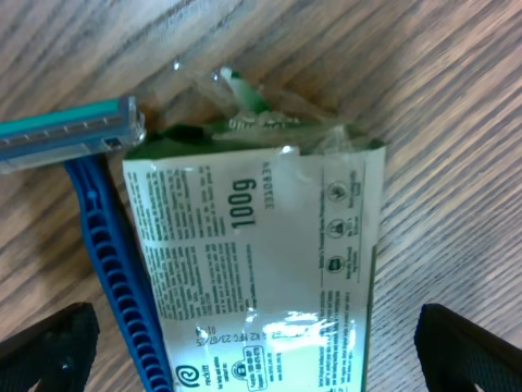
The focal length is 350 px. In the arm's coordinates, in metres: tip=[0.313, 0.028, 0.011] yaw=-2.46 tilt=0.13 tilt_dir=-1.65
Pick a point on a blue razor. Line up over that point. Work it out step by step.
Blue razor: pixel (64, 136)
Spot straight below the gripper: (250, 324)
Offset right in the image ≈ -0.042 m
Offset up in the image ≈ 0.050 m
Image right, in the arm's axes = (cos(yaw), sin(yaw)) = (cos(-2.46), sin(-2.46)) = (-0.777, -0.630)
Image up, in the arm's axes = (-sin(yaw), cos(yaw)) = (0.630, -0.777)
Move = offset right × image right + offset up × image up = -0.042 × (-0.777, -0.630) + 0.050 × (0.630, -0.777) = (0.064, -0.012) m
Goal = tip + move = (0.313, 0.028) + (0.064, -0.012) = (0.377, 0.016) m
Distance to move = √(0.064² + (-0.012)²) = 0.065 m
Lined up to begin with (within 0.02 m)? 0.065 ≥ 0.02, so no
